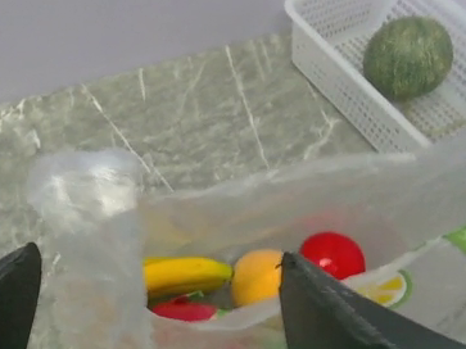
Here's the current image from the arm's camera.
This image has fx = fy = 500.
[request] Would you be wrong to say the red ball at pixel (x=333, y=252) is in neither the centre nor the right of the picture?
A. yes B. no
[reply] A.
[request] A guess about which side of the red ball the yellow banana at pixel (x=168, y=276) is on turned out correct. Which side was guessed, left or right?
A. right B. left
[reply] B.
